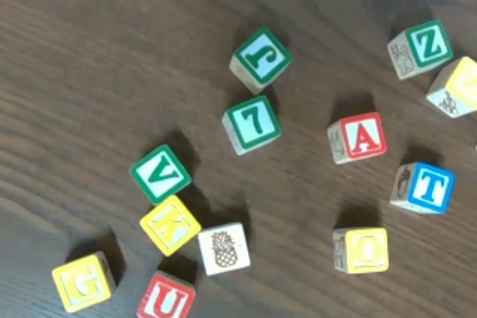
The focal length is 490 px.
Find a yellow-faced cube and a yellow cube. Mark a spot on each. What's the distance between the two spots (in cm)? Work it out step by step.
Yellow-faced cube: at (169, 223), depth ≈ 32.0 cm
Yellow cube: at (82, 278), depth ≈ 31.2 cm
Difference in the image plane ≈ 6.5 cm
Depth difference = 32.0 − 31.2 = 0.8 cm
Total distance = √(difference in the image plane² + depth difference²) = √(6.5² + 0.8²) = 6.5 cm
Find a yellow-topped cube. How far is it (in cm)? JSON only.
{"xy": [465, 81], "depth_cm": 35.0}
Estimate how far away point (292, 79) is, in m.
0.365
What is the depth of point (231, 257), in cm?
32.5
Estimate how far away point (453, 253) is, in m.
0.378
